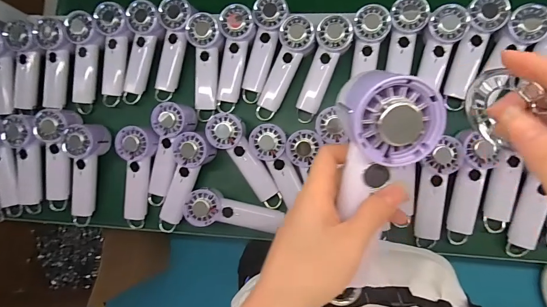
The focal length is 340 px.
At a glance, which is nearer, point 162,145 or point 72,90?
point 162,145

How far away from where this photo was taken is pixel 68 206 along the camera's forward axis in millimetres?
680

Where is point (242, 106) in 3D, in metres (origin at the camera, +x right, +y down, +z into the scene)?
(-0.060, -0.093, 0.651)

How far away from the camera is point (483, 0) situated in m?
0.527

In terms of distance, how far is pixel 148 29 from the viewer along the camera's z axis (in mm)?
644

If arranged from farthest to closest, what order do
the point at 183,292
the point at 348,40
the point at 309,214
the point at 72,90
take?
1. the point at 183,292
2. the point at 72,90
3. the point at 348,40
4. the point at 309,214

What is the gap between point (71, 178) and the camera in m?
0.676

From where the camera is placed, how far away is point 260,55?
0.630 meters

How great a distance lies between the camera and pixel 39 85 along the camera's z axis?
0.711m

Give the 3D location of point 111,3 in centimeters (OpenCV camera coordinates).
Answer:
(-31.1, -29.0, 64.5)

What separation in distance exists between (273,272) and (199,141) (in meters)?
0.409

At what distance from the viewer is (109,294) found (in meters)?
1.385

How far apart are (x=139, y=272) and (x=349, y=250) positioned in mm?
1403

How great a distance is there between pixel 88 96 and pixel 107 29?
143 millimetres

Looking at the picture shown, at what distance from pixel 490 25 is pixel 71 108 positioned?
0.806 m

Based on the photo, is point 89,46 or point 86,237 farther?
point 86,237

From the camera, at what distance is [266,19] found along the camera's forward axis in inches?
23.61

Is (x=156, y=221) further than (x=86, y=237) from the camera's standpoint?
No

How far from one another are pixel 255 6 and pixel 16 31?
19.25 inches

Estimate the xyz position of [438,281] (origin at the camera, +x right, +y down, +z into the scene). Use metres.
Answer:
(0.196, 0.152, 0.401)

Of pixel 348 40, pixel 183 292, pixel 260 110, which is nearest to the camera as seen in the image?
pixel 348 40

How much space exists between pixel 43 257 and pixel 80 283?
0.155 metres

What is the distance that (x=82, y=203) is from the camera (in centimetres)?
67.2
